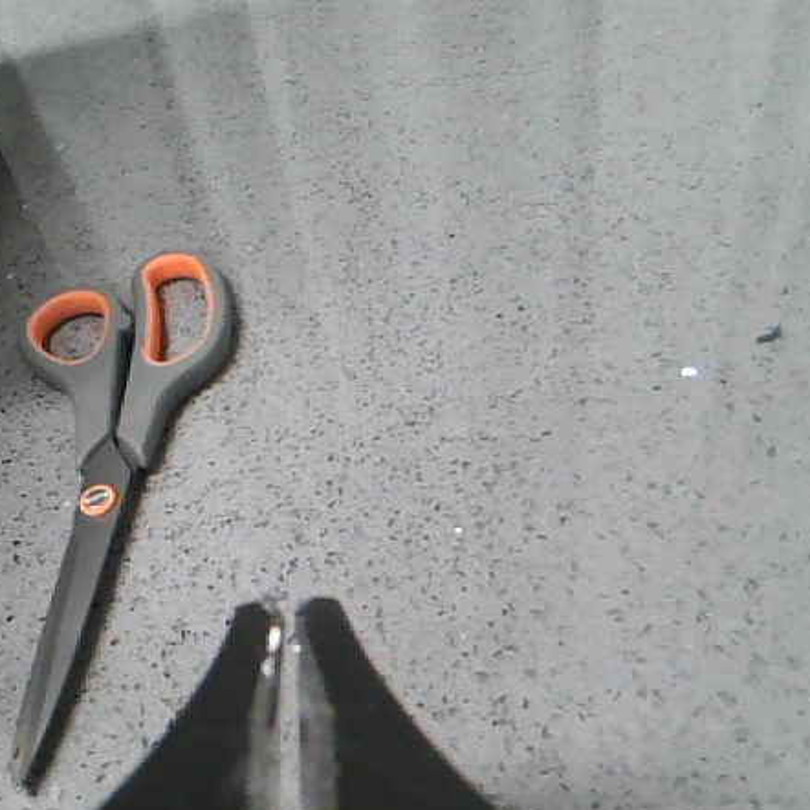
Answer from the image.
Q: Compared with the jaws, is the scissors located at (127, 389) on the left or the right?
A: Left
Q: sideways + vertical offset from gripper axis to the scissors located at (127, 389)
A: Left by 5 cm, down by 2 cm
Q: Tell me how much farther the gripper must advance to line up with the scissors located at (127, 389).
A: 18 cm
